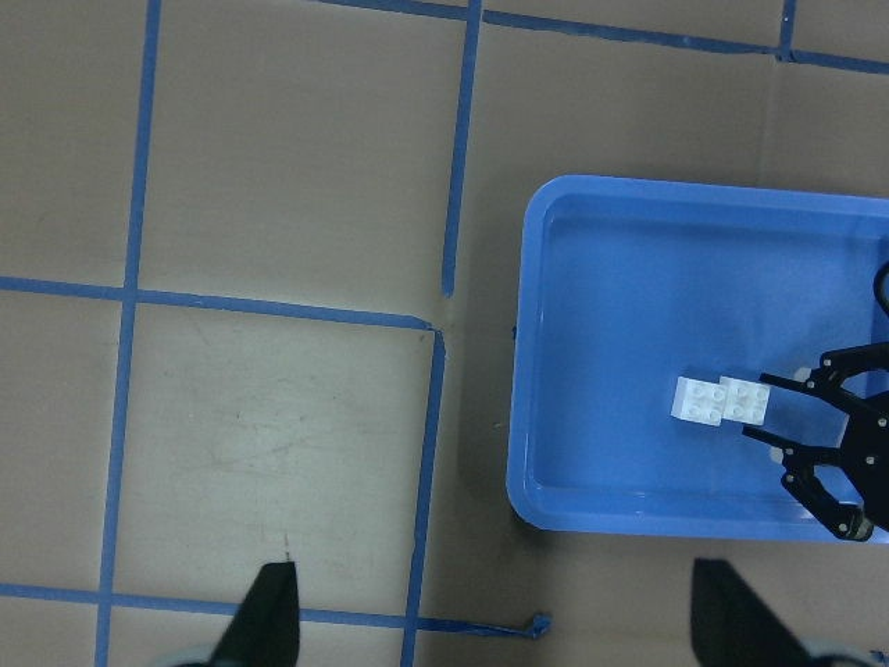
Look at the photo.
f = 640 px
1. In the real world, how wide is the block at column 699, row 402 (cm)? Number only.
3.7
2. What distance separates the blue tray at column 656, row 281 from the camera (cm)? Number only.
50.9
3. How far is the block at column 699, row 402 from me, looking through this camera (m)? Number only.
0.495
